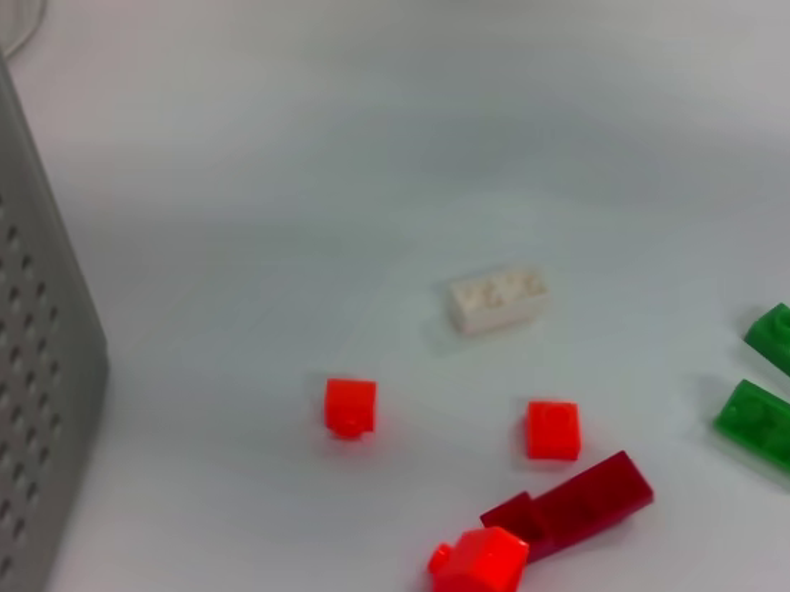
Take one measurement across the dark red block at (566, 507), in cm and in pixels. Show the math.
True span ≈ 1.7 cm
Edge pixels: (557, 486), (582, 541)
Apparent span = √((582 − 557)² + (541 − 486)²) = 60 px
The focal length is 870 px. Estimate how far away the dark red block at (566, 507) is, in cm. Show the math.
Distance from the camera = focal length × true span / apparent span = 870 × 1.7 / 60 = 24.6 cm
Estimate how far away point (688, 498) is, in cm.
26.8
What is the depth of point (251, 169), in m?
0.354
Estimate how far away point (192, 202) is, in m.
0.343
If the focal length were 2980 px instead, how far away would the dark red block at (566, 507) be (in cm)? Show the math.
Distance from the camera = focal length × true span / apparent span = 2980 × 1.7 / 60 = 84.4 cm
